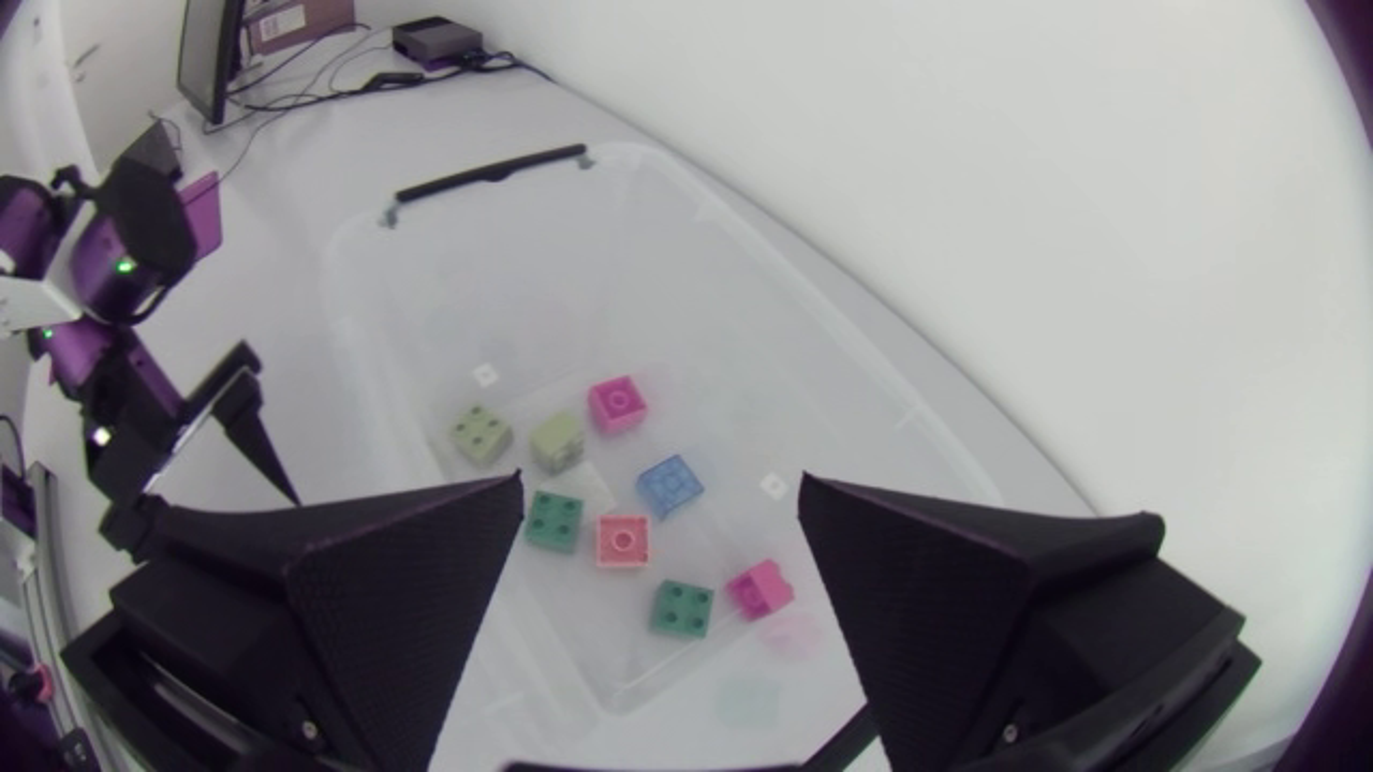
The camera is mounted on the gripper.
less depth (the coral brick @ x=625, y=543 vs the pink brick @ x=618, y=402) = the coral brick
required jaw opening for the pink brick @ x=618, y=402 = 38 mm
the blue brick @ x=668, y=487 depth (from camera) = 307 mm
